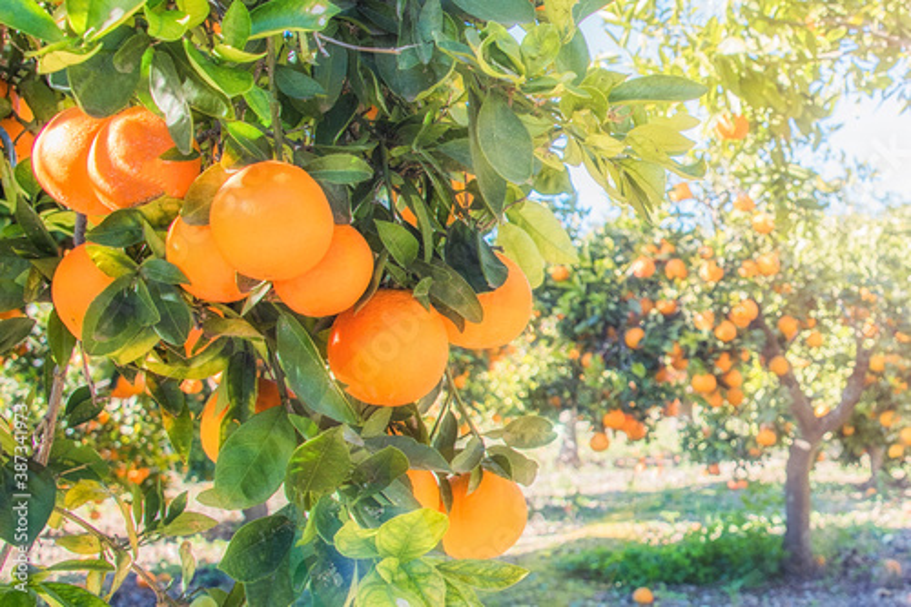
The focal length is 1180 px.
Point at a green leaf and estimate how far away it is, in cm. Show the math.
Pixel: (310, 372)
Edges: (279, 318), (343, 421)
Size in pixels = √((343 - 279)² + (421 - 318)²) = 121 px
Real size ≈ 7.5 cm
Distance from the camera = focal length × real size / size in pixels = 1180 × 7.5 / 121 = 73.1 cm
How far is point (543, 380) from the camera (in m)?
4.70
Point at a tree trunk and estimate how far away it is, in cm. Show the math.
Pixel: (798, 507)
Edges: (797, 576), (800, 440)
Size in pixels = √((800 - 797)² + (576 - 440)²) = 136 px
Real size ≈ 56.2 cm
Distance from the camera = focal length × real size / size in pixels = 1180 × 56.2 / 136 = 487.6 cm
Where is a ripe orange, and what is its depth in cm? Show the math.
Pixel: (272, 221)
Edges: (215, 195), (328, 246)
Size in pixels = √((328 - 215)² + (246 - 195)²) = 124 px
Real size ≈ 7.4 cm
Distance from the camera = focal length × real size / size in pixels = 1180 × 7.4 / 124 = 70.4 cm
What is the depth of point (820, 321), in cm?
454.1
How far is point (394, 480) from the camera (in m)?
0.73
